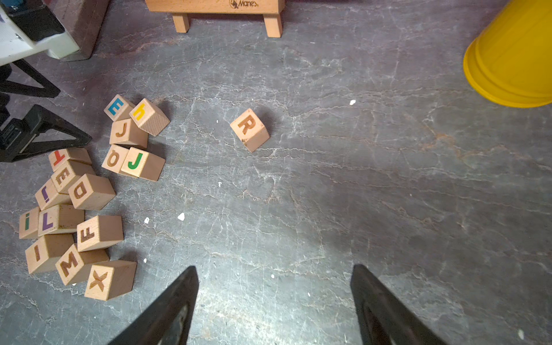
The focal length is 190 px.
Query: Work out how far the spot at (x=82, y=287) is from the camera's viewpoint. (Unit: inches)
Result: The depth is 9.4 in.
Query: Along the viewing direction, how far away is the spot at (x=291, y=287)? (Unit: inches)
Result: 7.6 in or so.
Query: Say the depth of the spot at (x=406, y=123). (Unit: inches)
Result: It's 8.3 in away.
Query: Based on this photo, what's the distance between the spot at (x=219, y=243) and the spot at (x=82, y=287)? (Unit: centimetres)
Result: Around 18.5 cm.
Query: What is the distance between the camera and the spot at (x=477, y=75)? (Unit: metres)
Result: The spot at (x=477, y=75) sits about 0.196 m away.
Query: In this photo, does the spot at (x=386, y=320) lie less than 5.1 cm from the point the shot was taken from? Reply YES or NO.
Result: NO
